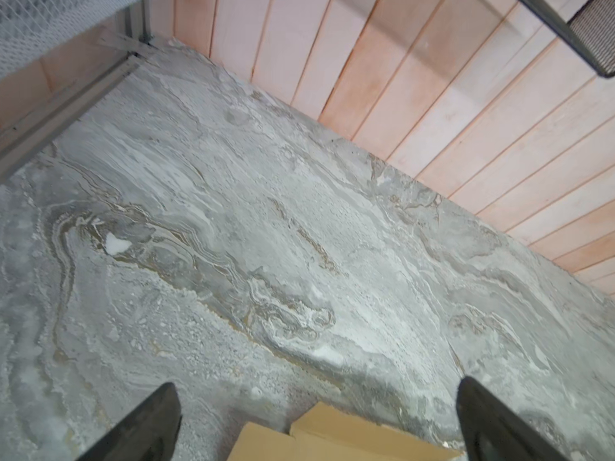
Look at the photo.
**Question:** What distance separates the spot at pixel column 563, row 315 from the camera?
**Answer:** 49.6 centimetres

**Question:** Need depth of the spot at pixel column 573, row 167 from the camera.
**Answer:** 43.0 centimetres

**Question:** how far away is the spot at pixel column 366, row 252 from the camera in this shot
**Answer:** 37.8 centimetres

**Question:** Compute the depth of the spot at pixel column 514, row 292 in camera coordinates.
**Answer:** 46.9 centimetres

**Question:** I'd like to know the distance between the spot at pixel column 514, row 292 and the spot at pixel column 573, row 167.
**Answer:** 20.7 centimetres

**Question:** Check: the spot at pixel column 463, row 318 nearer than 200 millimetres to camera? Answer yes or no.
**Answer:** no

